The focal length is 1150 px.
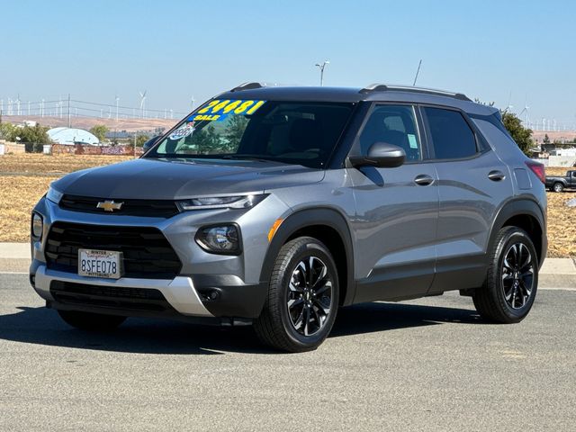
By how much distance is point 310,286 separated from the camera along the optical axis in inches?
314

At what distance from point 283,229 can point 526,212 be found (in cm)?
318

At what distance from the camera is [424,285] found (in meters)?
9.04

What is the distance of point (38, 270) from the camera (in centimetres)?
800

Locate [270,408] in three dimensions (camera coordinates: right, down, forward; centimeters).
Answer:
(-9, 102, 613)

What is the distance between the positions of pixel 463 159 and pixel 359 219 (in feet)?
5.33

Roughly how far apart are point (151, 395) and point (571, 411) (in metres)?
2.31

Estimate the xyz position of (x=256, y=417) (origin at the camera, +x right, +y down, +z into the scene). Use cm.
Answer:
(-16, 103, 591)

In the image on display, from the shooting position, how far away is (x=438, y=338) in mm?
9016

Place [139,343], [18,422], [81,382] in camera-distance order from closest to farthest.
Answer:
[18,422], [81,382], [139,343]

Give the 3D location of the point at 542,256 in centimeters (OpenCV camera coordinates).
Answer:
(228, 36, 1034)

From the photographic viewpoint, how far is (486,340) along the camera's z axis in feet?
29.4

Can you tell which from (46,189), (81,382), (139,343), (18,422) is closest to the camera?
(18,422)

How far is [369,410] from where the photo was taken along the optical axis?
20.1 feet

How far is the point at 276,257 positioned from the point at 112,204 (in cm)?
113

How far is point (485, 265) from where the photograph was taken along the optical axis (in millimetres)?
9586

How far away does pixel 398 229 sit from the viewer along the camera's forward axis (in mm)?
8648

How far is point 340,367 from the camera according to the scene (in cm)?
746

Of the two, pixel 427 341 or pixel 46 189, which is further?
pixel 46 189

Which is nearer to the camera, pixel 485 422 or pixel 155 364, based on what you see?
pixel 485 422

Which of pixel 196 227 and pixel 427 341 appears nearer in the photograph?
pixel 196 227

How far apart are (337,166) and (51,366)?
2.50 metres

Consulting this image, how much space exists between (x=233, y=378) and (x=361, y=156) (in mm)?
2198
